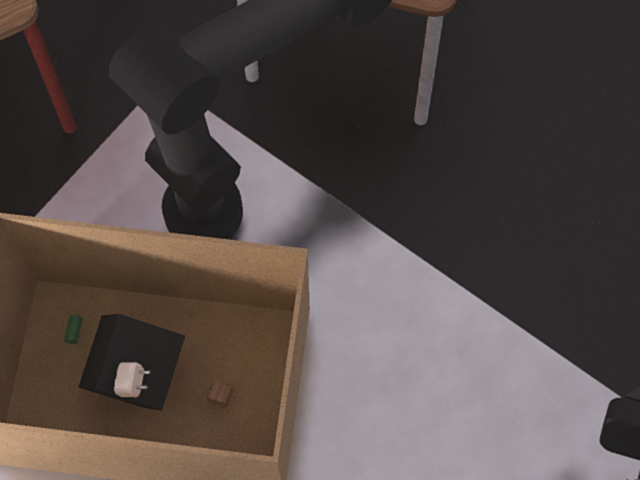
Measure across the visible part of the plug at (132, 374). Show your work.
Physical size ≈ 4.2 cm
Edges: (129, 396), (135, 362)
Apparent size = sqrt((135 - 129)^2 + (396 - 362)^2) = 35 px
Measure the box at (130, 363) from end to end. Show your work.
Physical size ≈ 9.9 cm
Edges: (119, 399), (144, 322)
Apparent size = sqrt((144 - 119)^2 + (399 - 322)^2) = 81 px
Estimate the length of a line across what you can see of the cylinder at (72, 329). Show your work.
Physical size ≈ 3.9 cm
Edges: (70, 343), (76, 315)
Apparent size = sqrt((76 - 70)^2 + (343 - 315)^2) = 29 px
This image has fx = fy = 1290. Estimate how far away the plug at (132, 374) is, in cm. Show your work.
Depth = focal length * physical size / apparent size = 1290 * 4.2 / 35 = 154.8 cm
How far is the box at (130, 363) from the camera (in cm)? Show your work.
Depth = focal length * physical size / apparent size = 1290 * 9.9 / 81 = 157.7 cm
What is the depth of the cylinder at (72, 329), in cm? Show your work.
Depth = focal length * physical size / apparent size = 1290 * 3.9 / 29 = 173.5 cm
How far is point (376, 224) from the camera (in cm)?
269.0
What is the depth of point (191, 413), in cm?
169.1
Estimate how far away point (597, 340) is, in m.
2.592
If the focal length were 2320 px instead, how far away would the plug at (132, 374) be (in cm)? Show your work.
Depth = focal length * physical size / apparent size = 2320 * 4.2 / 35 = 278.4 cm
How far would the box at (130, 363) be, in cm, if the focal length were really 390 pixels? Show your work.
Depth = focal length * physical size / apparent size = 390 * 9.9 / 81 = 47.7 cm
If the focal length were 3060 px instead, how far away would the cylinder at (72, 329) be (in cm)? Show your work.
Depth = focal length * physical size / apparent size = 3060 * 3.9 / 29 = 411.5 cm
